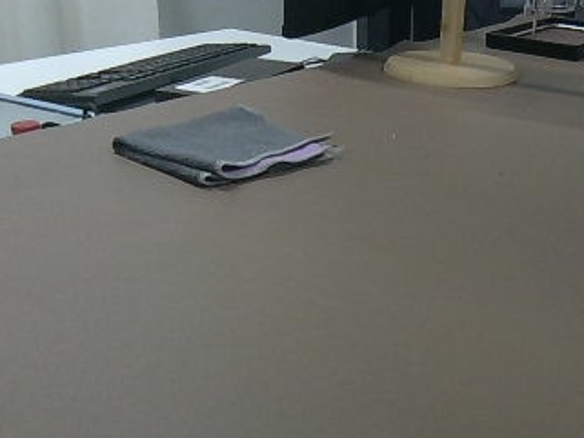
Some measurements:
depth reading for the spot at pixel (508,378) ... 35.5 cm
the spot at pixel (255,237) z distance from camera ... 50.7 cm
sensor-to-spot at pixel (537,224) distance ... 52.2 cm
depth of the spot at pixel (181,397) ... 34.9 cm
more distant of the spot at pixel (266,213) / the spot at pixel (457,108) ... the spot at pixel (457,108)
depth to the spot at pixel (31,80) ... 130.5 cm
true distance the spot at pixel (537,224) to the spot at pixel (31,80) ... 96.7 cm
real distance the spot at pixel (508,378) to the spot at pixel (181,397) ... 13.8 cm
